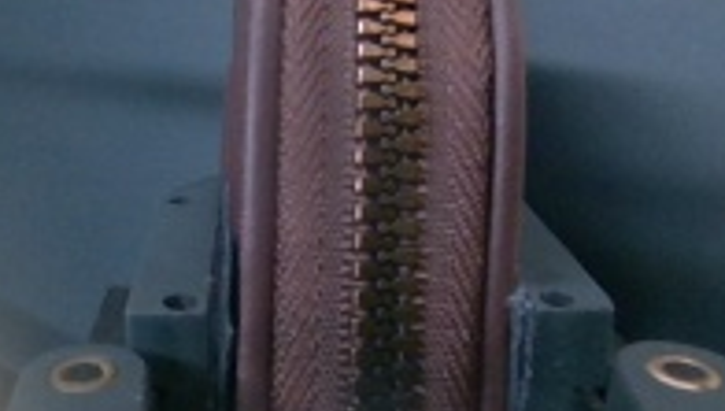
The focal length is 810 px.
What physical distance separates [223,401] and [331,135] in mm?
28

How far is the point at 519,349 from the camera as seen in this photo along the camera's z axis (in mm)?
81

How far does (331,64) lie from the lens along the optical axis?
79 millimetres

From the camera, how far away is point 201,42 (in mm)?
197

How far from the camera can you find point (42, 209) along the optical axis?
224 mm

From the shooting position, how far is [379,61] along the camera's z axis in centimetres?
7.9

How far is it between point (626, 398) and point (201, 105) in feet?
0.48

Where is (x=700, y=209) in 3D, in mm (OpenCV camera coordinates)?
(57, 1, 145)

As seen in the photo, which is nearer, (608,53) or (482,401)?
(482,401)

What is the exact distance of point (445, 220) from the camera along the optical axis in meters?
0.08

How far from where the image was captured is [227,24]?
0.635 ft

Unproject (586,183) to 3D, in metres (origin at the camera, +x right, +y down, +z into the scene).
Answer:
(0.040, -0.004, 0.154)

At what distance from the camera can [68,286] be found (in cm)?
21.8

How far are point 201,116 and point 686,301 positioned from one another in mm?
115

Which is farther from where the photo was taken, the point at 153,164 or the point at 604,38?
the point at 153,164

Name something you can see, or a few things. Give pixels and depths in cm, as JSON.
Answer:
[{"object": "brown zippered pouch", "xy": [375, 212], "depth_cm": 7.8}]

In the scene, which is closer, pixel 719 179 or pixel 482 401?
pixel 482 401

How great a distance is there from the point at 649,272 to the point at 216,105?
10.4 cm
